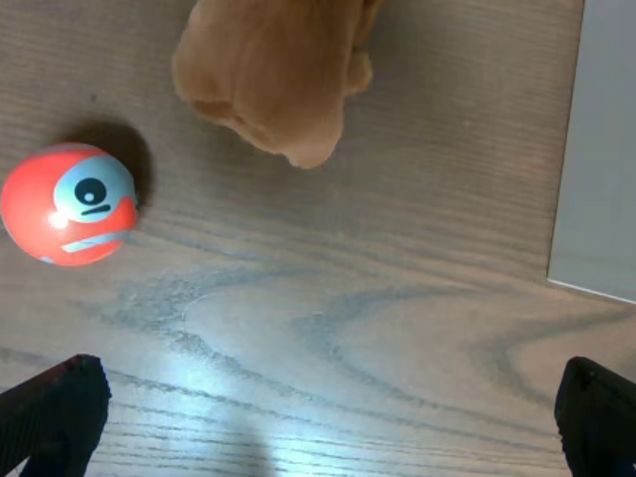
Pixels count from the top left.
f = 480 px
In the plane normal to the approach direction, the tool must move to align with the brown plush toy @ <270, 63> by 2.3 cm left and 4.0 cm up.
In the left-right direction, the round red-and-blue toy @ <68, 204> is displaced from the claw by 11.2 cm left.
Looking through the camera, the round red-and-blue toy @ <68, 204> is about 20.7 cm away.
For the fingertips to be even with the brown plush toy @ <270, 63>, the arm must advance 13.7 cm.
